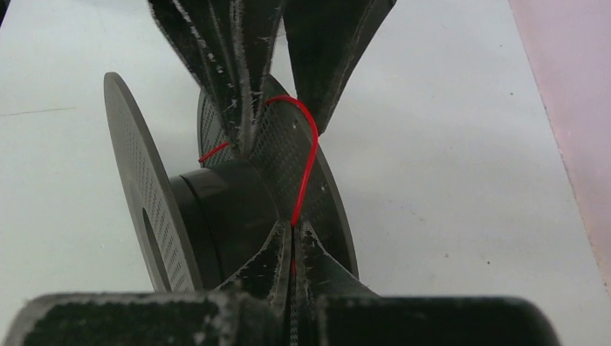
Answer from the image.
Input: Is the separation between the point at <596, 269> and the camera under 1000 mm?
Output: yes
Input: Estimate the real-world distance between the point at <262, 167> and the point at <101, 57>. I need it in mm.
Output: 252 mm
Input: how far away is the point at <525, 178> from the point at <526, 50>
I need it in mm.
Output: 288 mm
